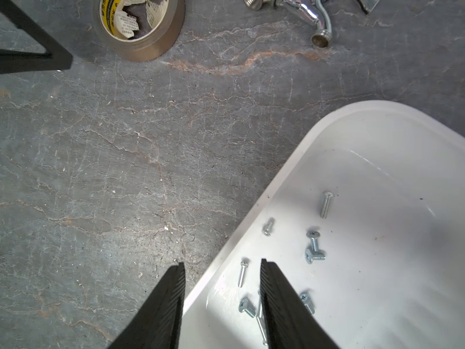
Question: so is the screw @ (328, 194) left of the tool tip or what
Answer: no

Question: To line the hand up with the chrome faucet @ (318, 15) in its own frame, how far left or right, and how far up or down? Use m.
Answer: 0.086 metres to the right, then 0.125 metres up

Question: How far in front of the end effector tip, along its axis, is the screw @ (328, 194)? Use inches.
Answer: 3.4 inches

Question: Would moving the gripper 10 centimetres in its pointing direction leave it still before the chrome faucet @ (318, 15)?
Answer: yes

